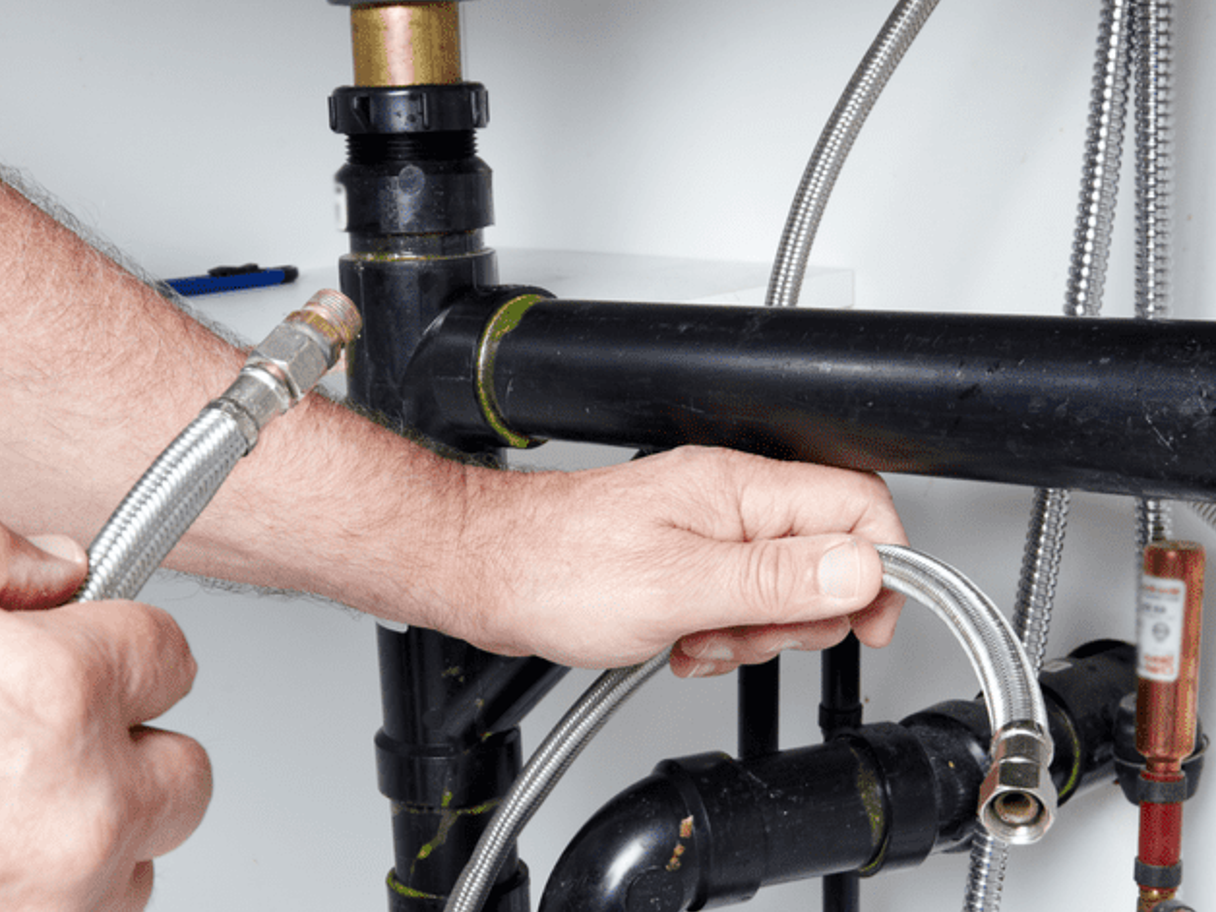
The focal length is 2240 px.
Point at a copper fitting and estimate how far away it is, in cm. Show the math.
Location: (1168, 651)
Endpoints: (1164, 769), (1172, 543)
Span in the image = sqrt((1172 - 1164)**2 + (769 - 543)**2) = 226 px
Physical span ~ 8.2 cm
Distance from the camera = focal length * physical span / span in the image = 2240 * 8.2 / 226 = 81.3 cm
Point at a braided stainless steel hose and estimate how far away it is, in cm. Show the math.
Location: (1002, 688)
Endpoints: (936, 558), (1046, 831)
Span in the image = sqrt((1046 - 936)**2 + (831 - 558)**2) = 294 px
Physical span ~ 8.0 cm
Distance from the camera = focal length * physical span / span in the image = 2240 * 8.0 / 294 = 61.0 cm
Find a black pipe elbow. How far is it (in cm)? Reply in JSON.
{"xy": [723, 852], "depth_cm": 80.1}
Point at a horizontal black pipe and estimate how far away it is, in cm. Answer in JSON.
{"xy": [1069, 390], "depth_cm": 64.4}
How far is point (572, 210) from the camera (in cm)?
107.9
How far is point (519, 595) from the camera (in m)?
0.756
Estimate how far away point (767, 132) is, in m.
0.989
